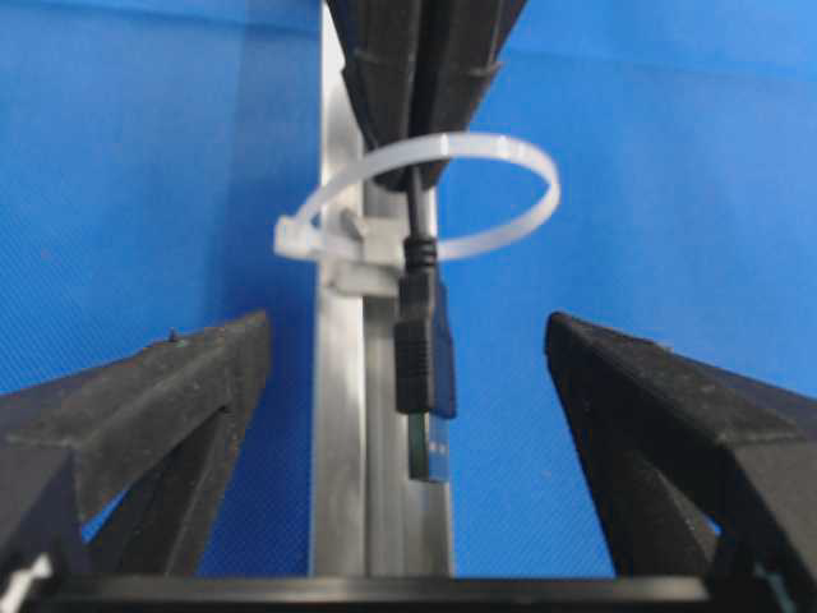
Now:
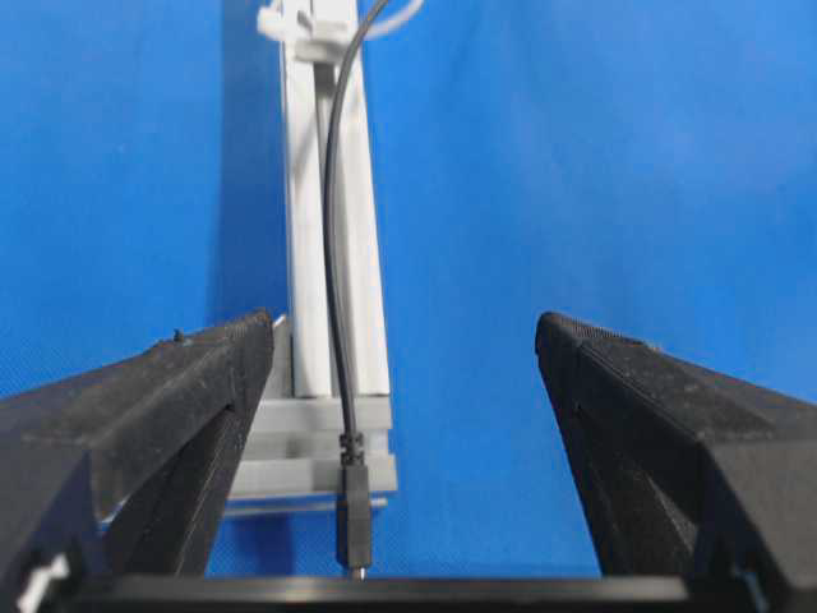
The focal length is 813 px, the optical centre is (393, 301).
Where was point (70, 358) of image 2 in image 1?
out of view
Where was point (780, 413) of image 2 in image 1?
on the gripper
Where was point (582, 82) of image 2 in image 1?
[779, 269]
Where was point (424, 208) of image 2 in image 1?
[537, 515]
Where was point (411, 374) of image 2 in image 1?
out of view
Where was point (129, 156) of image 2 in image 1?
hidden
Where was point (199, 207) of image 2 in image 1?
hidden
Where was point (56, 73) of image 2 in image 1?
out of view
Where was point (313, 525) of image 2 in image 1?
out of view
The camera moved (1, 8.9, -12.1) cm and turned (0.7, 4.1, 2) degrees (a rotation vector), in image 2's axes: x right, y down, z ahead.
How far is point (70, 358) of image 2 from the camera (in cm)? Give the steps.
Same point in image 1: out of view, so can't triangulate
Estimated depth ≈ 26.3 cm
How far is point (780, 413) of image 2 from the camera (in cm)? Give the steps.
Same point in image 1: it moves with the camera, so can't triangulate
Estimated depth ≈ 9.0 cm
